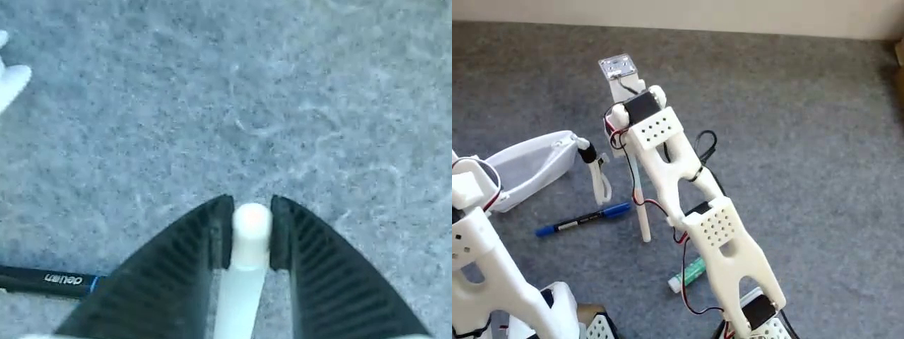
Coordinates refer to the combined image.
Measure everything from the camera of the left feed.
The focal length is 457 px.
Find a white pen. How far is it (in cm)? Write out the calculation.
Pixel: (235, 294)
Endpoints: (220, 281), (262, 290)
Span in the image = √((262 - 220)² + (290 - 281)²) = 43 px
Real span ≈ 1.3 cm
Distance from the camera = focal length · real span / span in the image = 457 · 1.3 / 43 = 13.8 cm
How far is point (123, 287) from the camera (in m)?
0.090
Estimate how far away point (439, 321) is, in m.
0.184
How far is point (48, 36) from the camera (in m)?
0.175
